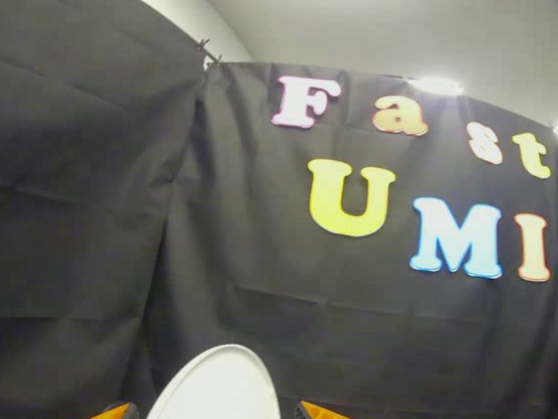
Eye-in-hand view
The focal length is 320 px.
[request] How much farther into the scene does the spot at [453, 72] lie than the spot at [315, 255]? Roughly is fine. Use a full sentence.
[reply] Seen from the camera, the spot at [453, 72] lies further off than the spot at [315, 255] by about 1.33 meters.
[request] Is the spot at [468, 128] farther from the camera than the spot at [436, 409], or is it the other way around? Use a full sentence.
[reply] Between the spot at [468, 128] and the spot at [436, 409], the object deeper in the scene is the spot at [468, 128].
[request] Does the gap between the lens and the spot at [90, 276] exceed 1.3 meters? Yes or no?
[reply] no
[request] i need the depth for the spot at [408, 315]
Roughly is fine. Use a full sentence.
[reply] The spot at [408, 315] lies at roughly 1.00 meters from the camera.
